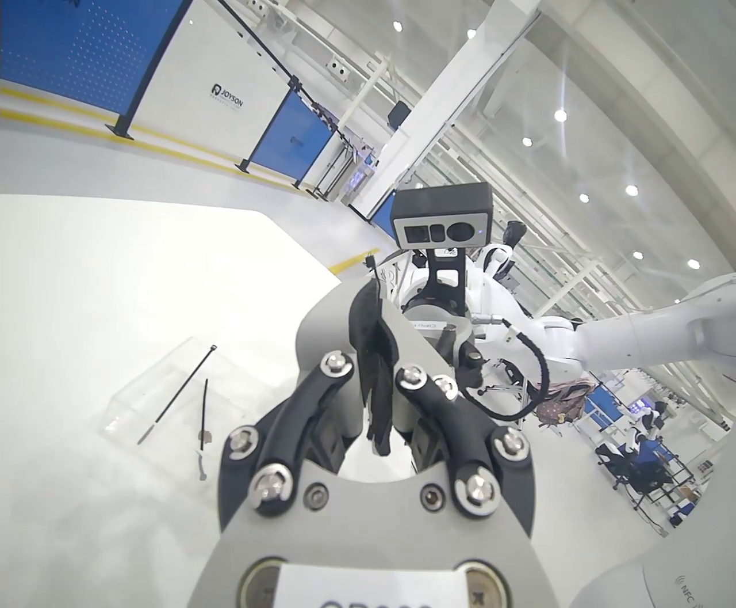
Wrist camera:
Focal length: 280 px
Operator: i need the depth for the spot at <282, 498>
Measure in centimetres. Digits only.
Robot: 5.4
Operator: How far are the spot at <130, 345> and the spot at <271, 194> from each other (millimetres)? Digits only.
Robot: 3293
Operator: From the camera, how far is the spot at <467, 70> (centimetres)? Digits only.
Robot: 410.7
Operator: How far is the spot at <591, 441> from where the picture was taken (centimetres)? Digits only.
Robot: 413.6
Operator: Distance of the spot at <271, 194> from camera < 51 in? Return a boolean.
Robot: False
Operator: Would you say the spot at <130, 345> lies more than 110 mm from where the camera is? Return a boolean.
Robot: True
